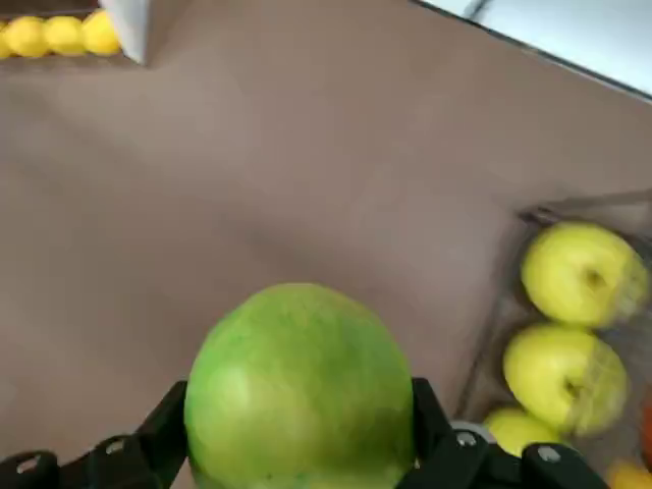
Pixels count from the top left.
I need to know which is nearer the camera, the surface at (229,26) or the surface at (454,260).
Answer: The surface at (454,260).
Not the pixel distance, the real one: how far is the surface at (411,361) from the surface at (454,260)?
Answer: 14.9 centimeters.
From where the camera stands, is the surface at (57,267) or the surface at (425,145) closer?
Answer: The surface at (425,145).
